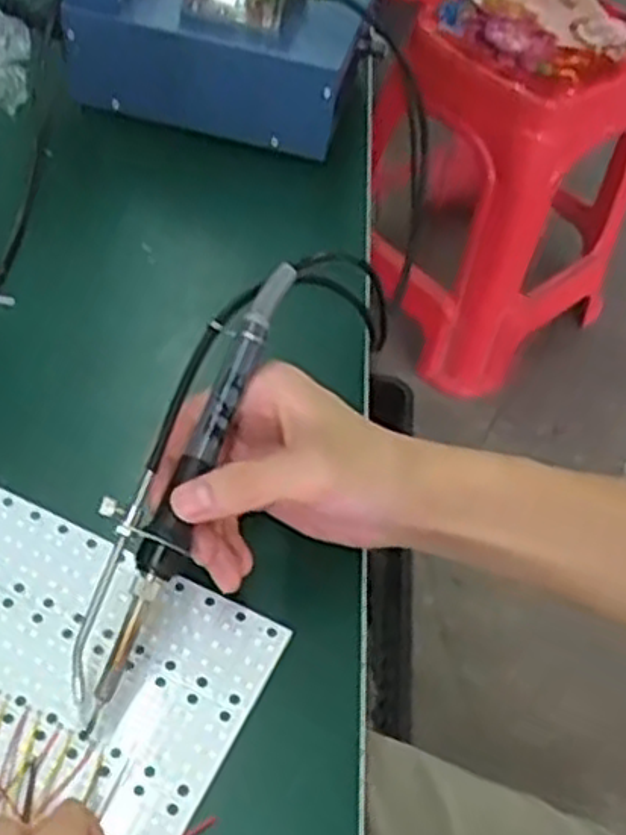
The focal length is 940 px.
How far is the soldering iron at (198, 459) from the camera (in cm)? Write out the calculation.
Opposite edges: (297, 273), (71, 690)
Actual size across the view: about 20.3 cm
Apparent size = sqrt((297 - 71)^2 + (690 - 273)^2) = 474 px
Depth = focal length * actual size / apparent size = 940 * 20.3 / 474 = 40.3 cm
